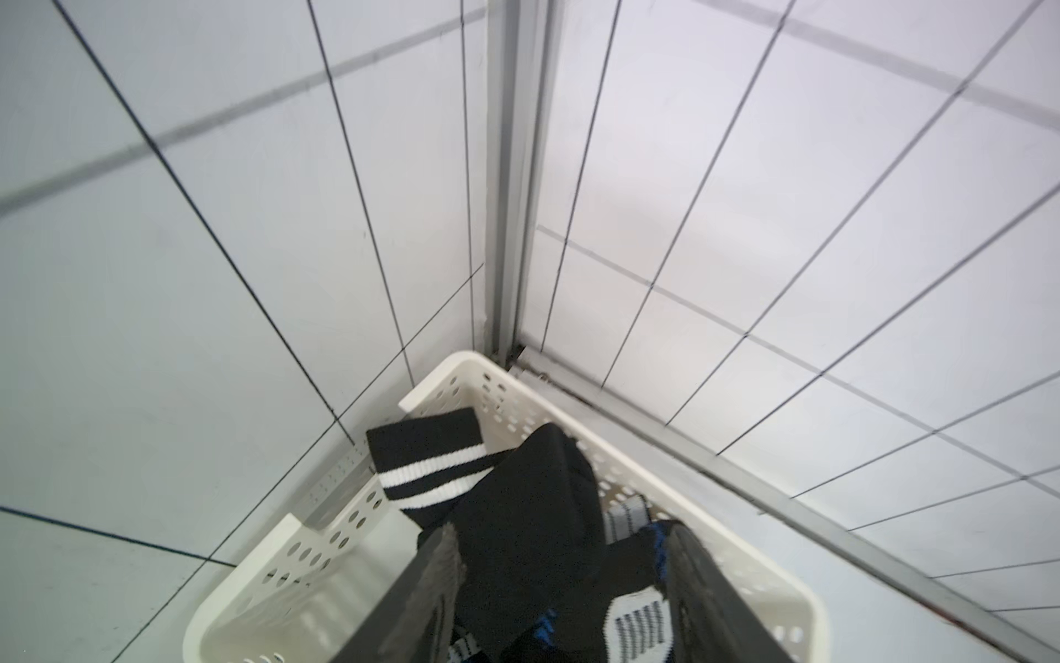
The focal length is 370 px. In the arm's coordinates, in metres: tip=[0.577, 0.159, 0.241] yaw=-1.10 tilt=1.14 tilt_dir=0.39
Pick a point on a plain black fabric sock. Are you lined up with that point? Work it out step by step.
Plain black fabric sock: pixel (528, 521)
Where the gripper would land if lowered straight down: (502, 597)
Offset right in the picture: about 0.012 m
Offset up in the picture: about 0.034 m
Picture right, in the arm's axes = (cos(yaw), sin(yaw)) = (cos(-1.10), sin(-1.10)) = (0.454, -0.891)
Picture up, in the arm's axes = (-sin(yaw), cos(yaw)) = (0.891, 0.454)
Move = offset right * picture right + offset up * picture up = 0.012 * (0.454, -0.891) + 0.034 * (0.891, 0.454) = (0.036, 0.005) m
New position = tip + move = (0.577, 0.159) + (0.036, 0.005) = (0.613, 0.164) m
Length of the move = sqrt(0.036^2 + 0.005^2) = 0.036 m
Lined up (within 0.02 m)? 0.036 >= 0.02, so no
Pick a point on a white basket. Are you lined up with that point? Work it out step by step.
White basket: pixel (285, 611)
Where the gripper would land if lowered straight down: (502, 597)
Offset right in the picture: about -0.128 m
Offset up in the picture: about -0.004 m
Picture right, in the arm's axes = (cos(yaw), sin(yaw)) = (cos(-1.10), sin(-1.10)) = (0.454, -0.891)
Picture up, in the arm's axes = (-sin(yaw), cos(yaw)) = (0.891, 0.454)
Move = offset right * picture right + offset up * picture up = -0.128 * (0.454, -0.891) + (-0.004) * (0.891, 0.454) = (-0.062, 0.112) m
New position = tip + move = (0.577, 0.159) + (-0.062, 0.112) = (0.515, 0.271) m
Length of the move = sqrt((-0.062)^2 + 0.112^2) = 0.128 m
Lined up (within 0.02 m)? 0.128 >= 0.02, so no
